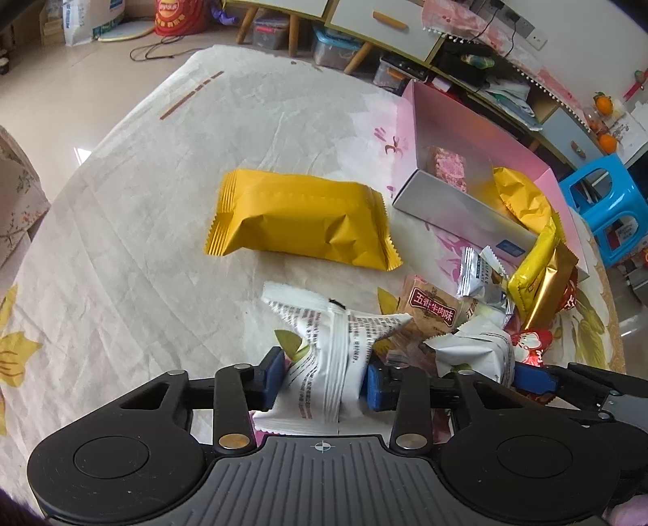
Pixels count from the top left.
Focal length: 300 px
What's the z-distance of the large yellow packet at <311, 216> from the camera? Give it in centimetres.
17.1 centimetres, roughly.
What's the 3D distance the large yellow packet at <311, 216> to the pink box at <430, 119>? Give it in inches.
About 11.5 inches, straight-line.
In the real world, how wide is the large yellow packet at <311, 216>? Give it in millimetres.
Close to 50 millimetres.
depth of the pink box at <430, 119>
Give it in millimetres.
I'd say 347 millimetres.
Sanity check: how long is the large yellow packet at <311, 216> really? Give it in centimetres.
Roughly 11.1 centimetres at its longest.
